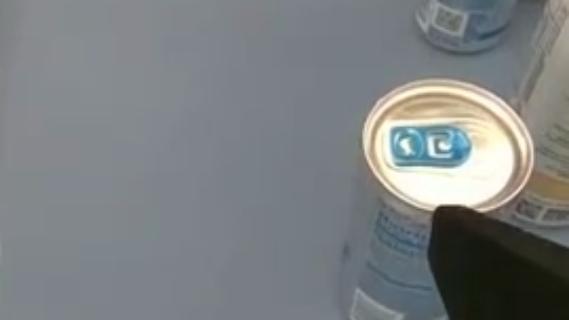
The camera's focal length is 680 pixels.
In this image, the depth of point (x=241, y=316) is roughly 33.6 centimetres.
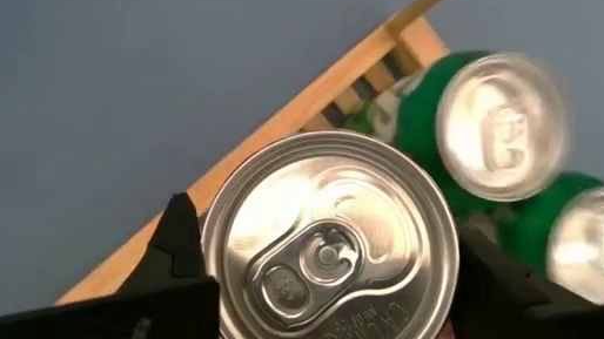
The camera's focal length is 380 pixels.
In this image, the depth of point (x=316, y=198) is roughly 8.6 centimetres.
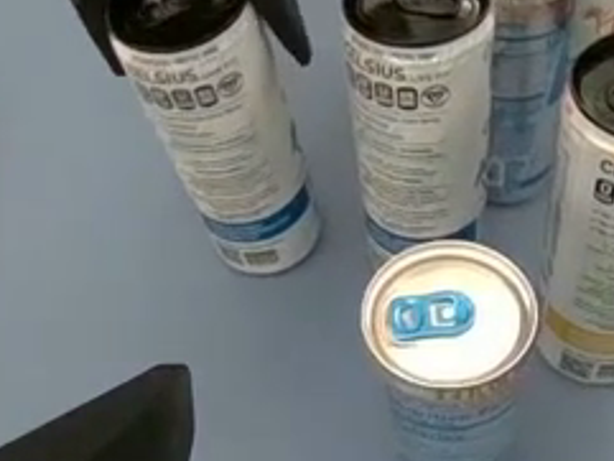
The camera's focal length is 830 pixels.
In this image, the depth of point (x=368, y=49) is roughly 29.1 centimetres.
